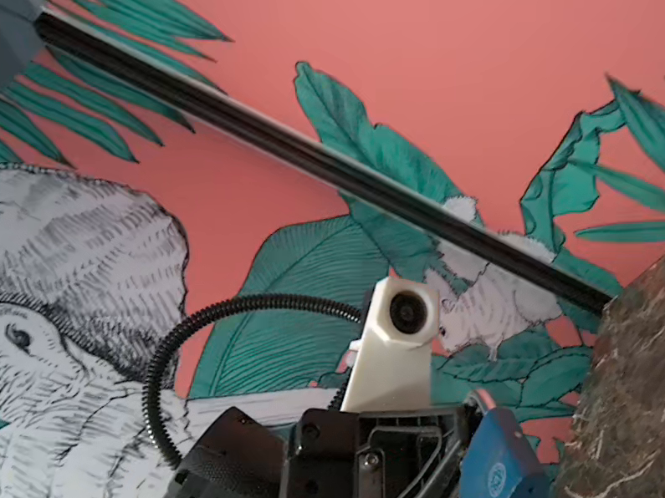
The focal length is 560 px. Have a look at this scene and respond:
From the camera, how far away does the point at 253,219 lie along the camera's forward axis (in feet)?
3.095

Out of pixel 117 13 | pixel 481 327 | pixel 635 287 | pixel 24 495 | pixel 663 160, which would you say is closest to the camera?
pixel 663 160

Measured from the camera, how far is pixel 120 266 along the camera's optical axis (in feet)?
2.970

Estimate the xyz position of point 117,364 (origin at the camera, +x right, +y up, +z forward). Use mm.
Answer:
(-268, -151, 848)

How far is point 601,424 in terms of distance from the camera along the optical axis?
25.03 inches

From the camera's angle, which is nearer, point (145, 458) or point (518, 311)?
point (145, 458)

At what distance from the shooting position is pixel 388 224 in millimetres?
947

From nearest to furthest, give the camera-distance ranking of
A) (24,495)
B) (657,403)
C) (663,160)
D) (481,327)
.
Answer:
(657,403) < (663,160) < (24,495) < (481,327)

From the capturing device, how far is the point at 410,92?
77.4 centimetres

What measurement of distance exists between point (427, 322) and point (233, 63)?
71.3cm

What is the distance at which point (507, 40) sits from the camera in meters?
0.629

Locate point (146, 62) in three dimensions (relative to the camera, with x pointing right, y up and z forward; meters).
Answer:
(-0.260, 0.256, 1.053)

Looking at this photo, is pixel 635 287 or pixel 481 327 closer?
pixel 635 287

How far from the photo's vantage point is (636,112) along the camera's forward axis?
588mm

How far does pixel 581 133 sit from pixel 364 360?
1.603ft

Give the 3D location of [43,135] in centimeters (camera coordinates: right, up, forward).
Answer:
(-37.7, 13.4, 98.4)

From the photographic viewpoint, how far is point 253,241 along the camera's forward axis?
3.043 ft

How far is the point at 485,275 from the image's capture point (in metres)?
0.911

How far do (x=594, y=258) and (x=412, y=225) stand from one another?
300 mm

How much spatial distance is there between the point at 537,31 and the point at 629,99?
0.391ft

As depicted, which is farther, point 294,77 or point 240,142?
point 240,142

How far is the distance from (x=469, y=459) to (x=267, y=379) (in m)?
0.678

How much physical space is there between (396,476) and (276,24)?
0.680m
